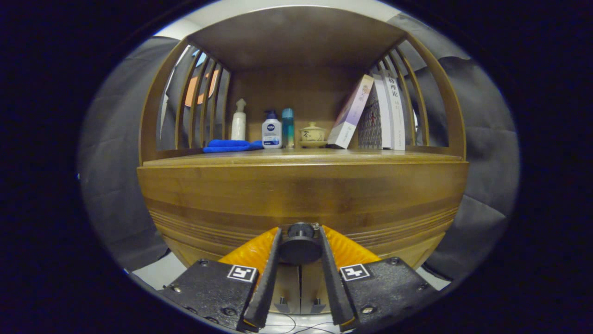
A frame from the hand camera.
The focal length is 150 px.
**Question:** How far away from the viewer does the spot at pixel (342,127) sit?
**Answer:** approximately 30.8 cm

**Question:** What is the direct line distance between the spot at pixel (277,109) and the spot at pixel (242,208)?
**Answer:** approximately 41.7 cm

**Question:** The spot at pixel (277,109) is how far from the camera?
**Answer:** approximately 45.4 cm

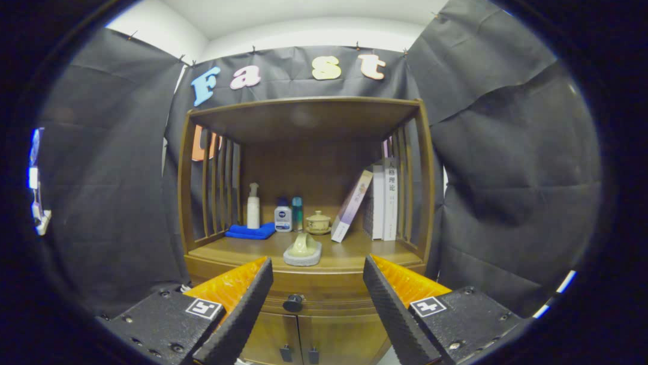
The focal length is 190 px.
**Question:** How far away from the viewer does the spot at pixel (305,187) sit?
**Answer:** approximately 68.9 cm

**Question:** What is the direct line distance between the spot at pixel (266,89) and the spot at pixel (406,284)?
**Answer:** approximately 128.2 cm

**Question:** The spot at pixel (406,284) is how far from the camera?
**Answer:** approximately 9.4 cm

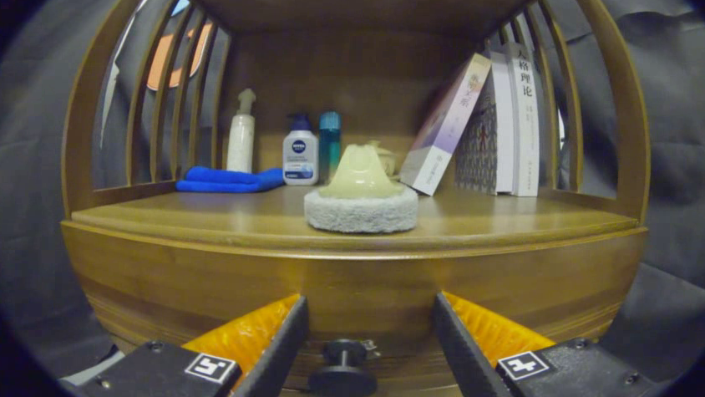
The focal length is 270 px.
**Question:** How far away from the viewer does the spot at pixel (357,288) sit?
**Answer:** approximately 13.8 cm

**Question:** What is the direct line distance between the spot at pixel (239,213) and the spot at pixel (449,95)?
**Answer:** approximately 32.1 cm

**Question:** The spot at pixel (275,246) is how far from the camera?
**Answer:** approximately 14.2 cm

